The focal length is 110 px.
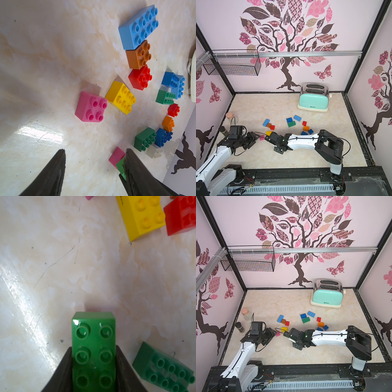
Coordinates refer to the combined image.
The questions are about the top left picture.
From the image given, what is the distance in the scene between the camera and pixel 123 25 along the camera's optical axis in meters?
0.143

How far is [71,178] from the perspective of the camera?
0.552ft

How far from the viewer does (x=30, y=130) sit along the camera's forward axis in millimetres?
111

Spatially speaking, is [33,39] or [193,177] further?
[193,177]

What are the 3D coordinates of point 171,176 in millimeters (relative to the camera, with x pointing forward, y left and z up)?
(683, -434, -436)

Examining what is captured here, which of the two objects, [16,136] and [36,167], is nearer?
[16,136]

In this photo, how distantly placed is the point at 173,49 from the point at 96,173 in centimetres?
31.8

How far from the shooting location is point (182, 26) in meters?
0.278

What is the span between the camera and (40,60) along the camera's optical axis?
99 mm

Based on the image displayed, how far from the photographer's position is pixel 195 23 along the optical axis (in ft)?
1.088

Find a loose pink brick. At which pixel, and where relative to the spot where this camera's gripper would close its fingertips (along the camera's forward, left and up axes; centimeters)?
[91,107], offset (3.2, 0.4, 3.7)

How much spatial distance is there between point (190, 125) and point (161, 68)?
64.0 cm

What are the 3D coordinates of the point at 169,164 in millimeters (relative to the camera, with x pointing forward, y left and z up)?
(647, -399, -352)

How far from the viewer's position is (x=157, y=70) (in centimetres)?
25.4

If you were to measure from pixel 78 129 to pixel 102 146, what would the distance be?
70 mm

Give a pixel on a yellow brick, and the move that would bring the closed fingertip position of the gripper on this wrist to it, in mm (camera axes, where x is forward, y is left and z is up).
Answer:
(121,97), offset (64, -37, 49)

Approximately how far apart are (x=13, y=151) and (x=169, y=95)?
1.044ft

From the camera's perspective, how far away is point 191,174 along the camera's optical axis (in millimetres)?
640

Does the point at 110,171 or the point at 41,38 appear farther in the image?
the point at 110,171
